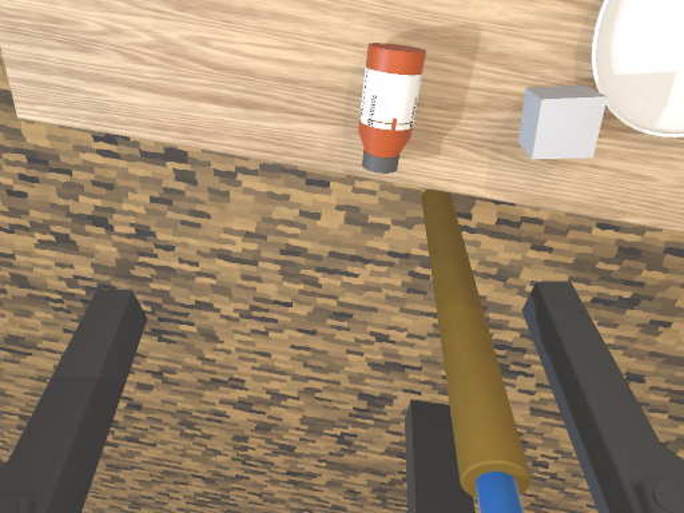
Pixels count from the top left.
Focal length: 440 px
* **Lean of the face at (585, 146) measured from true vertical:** 90°
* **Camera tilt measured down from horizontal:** 58°
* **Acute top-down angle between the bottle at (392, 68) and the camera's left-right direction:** 84°
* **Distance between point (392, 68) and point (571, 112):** 131mm
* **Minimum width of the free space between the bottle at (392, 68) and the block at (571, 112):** 84mm
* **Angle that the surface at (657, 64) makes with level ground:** 0°
